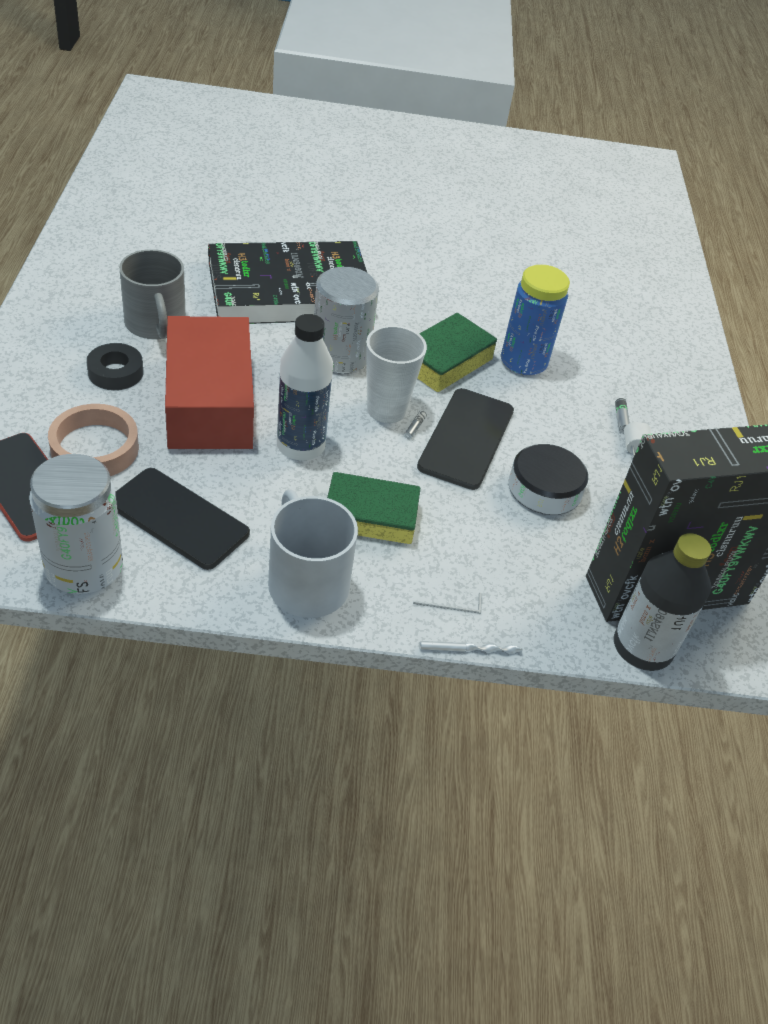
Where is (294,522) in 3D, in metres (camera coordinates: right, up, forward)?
(-0.088, -0.010, 1.013)

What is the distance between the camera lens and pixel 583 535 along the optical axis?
3.685ft

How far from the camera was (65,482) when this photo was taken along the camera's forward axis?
0.922 m

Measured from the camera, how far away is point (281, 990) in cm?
151.4

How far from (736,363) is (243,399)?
1926 millimetres

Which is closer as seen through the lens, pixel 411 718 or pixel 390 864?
pixel 390 864

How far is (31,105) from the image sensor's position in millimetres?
3186

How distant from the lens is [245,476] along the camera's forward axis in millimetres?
1126

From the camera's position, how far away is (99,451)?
1.127 meters

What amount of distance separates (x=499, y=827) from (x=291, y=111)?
4.086ft

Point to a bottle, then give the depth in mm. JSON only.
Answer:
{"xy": [664, 605], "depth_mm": 939}

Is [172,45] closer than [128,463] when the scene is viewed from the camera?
No

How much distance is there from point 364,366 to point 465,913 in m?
0.901

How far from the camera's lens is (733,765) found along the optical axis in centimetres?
186.2

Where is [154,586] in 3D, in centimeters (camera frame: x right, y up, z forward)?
(-22.6, -7.3, 101.1)

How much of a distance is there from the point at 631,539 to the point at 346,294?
44.8 centimetres

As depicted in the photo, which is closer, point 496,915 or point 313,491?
point 313,491

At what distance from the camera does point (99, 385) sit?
1194mm
